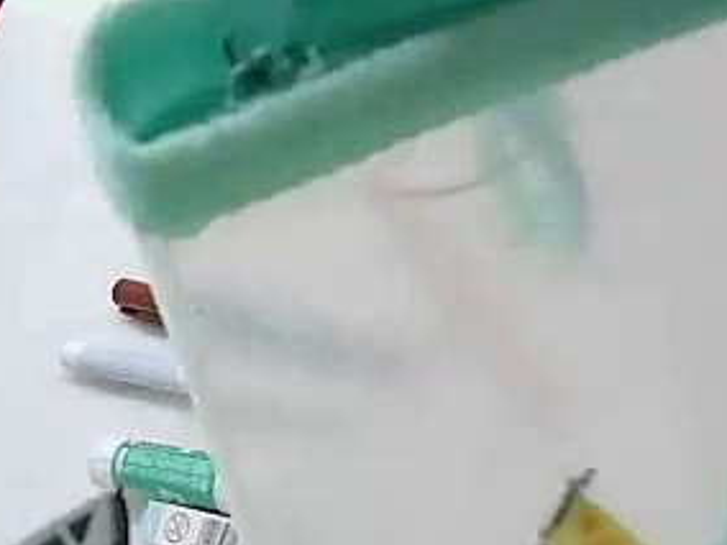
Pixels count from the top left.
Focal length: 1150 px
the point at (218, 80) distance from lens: 5 inches.
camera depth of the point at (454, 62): 5 inches.
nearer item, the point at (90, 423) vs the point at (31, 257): The point at (90, 423).
